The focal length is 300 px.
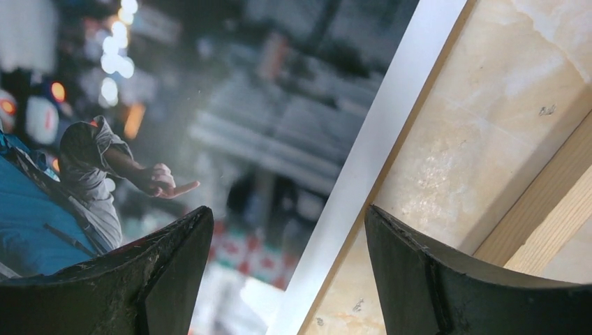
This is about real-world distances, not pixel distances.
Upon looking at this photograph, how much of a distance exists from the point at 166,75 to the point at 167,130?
2.7cm

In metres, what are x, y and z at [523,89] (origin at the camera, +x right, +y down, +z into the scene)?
(0.099, -0.035, 0.130)

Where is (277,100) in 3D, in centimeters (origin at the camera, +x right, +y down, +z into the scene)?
(-0.9, -3.3, 14.4)

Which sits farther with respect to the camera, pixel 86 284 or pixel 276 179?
pixel 276 179

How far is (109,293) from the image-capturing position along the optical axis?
2.57 inches

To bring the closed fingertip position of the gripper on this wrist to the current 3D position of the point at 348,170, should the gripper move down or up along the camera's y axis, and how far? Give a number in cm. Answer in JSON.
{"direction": "up", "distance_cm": 2.0}

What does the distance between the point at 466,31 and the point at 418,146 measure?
5.2cm

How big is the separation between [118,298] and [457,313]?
0.251ft

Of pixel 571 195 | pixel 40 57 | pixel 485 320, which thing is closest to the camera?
pixel 485 320

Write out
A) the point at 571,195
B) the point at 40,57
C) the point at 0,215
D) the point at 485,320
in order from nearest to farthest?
the point at 485,320
the point at 571,195
the point at 40,57
the point at 0,215

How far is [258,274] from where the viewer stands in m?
0.172

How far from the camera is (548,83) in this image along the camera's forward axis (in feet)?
0.421

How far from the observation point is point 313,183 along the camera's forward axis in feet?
0.500

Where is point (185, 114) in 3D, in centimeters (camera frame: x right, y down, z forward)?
(-5.6, -2.8, 15.2)

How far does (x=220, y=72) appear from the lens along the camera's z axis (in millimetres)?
144

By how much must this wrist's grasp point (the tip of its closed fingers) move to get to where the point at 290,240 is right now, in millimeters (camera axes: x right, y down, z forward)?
(1, 18, 14)

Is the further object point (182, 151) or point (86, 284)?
point (182, 151)

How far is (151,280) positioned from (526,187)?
0.161 metres

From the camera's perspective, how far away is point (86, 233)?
180mm

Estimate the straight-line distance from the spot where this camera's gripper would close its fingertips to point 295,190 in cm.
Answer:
1.2

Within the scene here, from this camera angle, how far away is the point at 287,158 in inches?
5.94

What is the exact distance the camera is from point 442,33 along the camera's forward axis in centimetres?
12.8

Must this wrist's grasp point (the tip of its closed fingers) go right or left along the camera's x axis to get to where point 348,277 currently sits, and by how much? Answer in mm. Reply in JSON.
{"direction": "right", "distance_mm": 33}

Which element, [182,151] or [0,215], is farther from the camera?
[0,215]

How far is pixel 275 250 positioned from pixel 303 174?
0.047 metres

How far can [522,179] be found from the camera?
14.0 cm

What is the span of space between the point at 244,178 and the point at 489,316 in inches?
4.76
